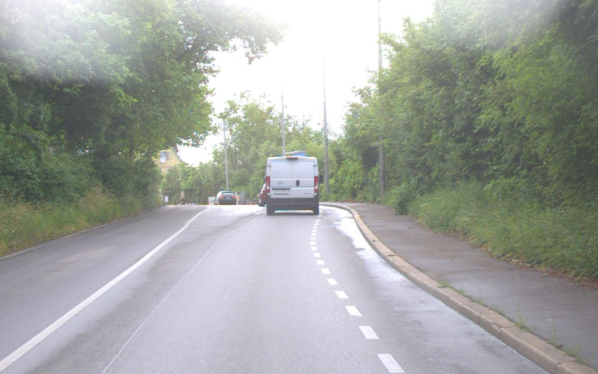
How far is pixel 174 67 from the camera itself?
5506cm

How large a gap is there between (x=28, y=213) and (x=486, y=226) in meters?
12.3

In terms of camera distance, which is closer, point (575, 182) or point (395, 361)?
point (395, 361)

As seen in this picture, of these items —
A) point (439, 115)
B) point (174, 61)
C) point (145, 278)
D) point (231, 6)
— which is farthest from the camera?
point (231, 6)

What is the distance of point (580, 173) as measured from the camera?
1980cm

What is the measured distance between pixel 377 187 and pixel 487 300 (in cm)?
5903

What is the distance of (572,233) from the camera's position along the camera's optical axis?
1782 centimetres

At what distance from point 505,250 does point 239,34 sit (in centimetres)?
4042

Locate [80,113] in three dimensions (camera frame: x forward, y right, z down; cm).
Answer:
(4628, -795, -266)

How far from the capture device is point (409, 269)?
1980 cm

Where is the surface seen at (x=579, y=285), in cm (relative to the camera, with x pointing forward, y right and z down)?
(1551, 340, 119)

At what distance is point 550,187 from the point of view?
22.7 m

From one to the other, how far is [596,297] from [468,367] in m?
3.96

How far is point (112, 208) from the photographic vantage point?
48381mm

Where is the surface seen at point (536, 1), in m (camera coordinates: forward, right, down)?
(14.95, 2.77, -2.15)

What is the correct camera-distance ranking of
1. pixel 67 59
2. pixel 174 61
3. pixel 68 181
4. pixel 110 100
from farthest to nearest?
pixel 174 61 > pixel 110 100 > pixel 68 181 > pixel 67 59

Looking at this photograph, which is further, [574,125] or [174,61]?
[174,61]

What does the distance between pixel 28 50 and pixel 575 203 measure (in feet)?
49.3

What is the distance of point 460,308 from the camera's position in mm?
14519

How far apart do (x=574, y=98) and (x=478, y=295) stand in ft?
16.0

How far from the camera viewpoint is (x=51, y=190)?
37.8m

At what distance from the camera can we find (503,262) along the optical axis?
66.0 feet

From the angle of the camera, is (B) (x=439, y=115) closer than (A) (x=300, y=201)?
Yes
